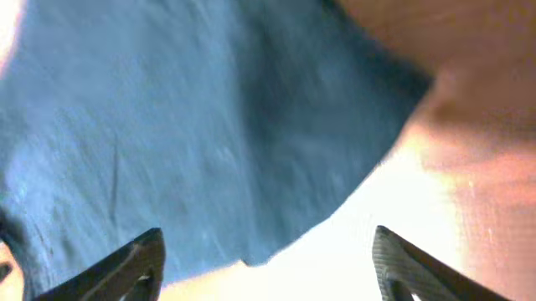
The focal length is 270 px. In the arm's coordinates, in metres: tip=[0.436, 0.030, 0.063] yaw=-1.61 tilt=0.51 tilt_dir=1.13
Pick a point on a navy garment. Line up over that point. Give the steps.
Navy garment: at (203, 114)
Going straight down, the gripper lands at: (324, 183)
Error right in the picture ≈ -0.085 m
Error up in the picture ≈ 0.036 m
Picture right, in the arm's axes = (cos(yaw), sin(yaw)) = (cos(-1.61), sin(-1.61)) = (-0.039, -0.999)
Picture up, in the arm's axes = (-sin(yaw), cos(yaw)) = (0.999, -0.039)
Move = error right × picture right + error up × picture up = -0.085 × (-0.039, -0.999) + 0.036 × (0.999, -0.039) = (0.039, 0.084) m
Target = tip + move = (0.436, 0.030) + (0.039, 0.084) = (0.475, 0.114) m
Distance to move = √(0.039² + 0.084²) = 0.093 m
Lined up to begin with (within 0.02 m)? 0.093 ≥ 0.02, so no
